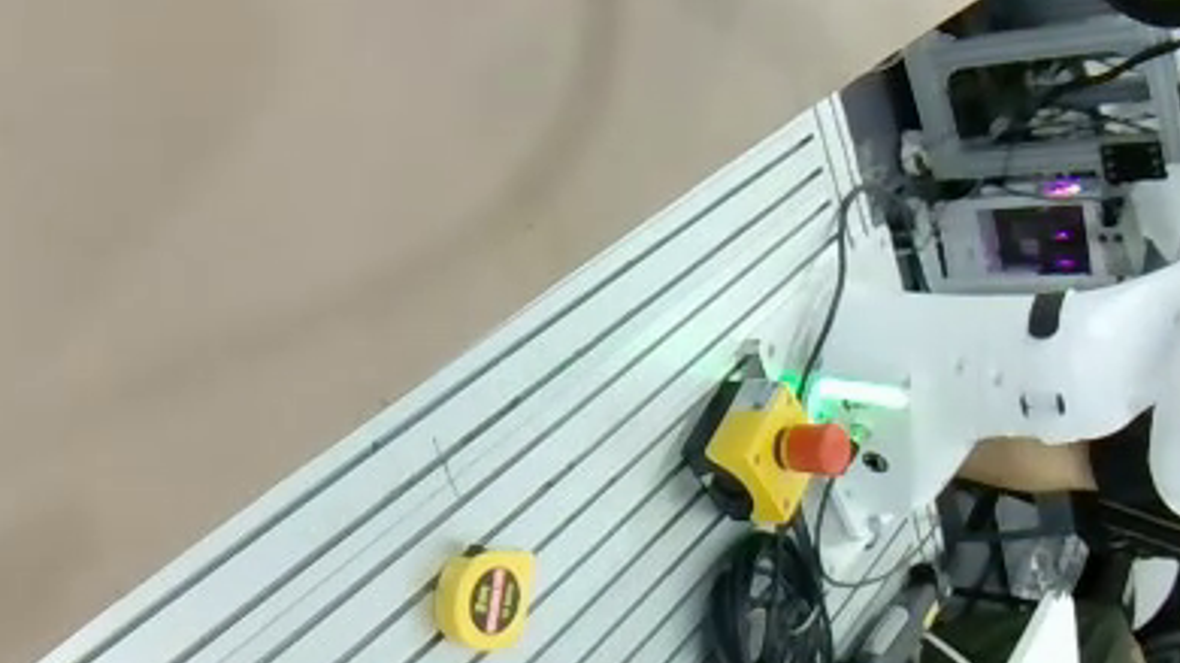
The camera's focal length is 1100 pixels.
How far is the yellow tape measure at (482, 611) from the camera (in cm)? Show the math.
Physical size ~ 5.9 cm
Edges: (482, 549), (482, 649)
Size in pixels = 649 - 549 = 100 px
Distance = focal length * physical size / size in pixels = 1100 * 5.9 / 100 = 64.9 cm
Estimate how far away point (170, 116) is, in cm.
35.4
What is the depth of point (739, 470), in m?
0.761
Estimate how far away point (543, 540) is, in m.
0.691
